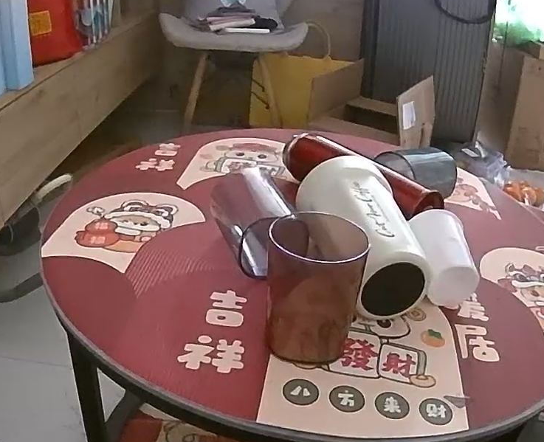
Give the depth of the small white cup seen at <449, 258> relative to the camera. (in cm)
roughly 43.7 cm
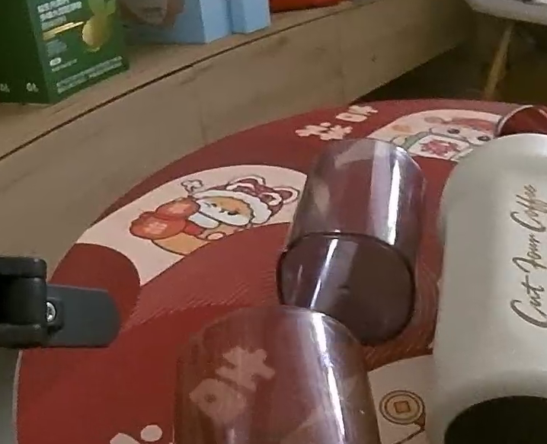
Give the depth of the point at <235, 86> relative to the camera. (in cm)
roughly 94.4 cm
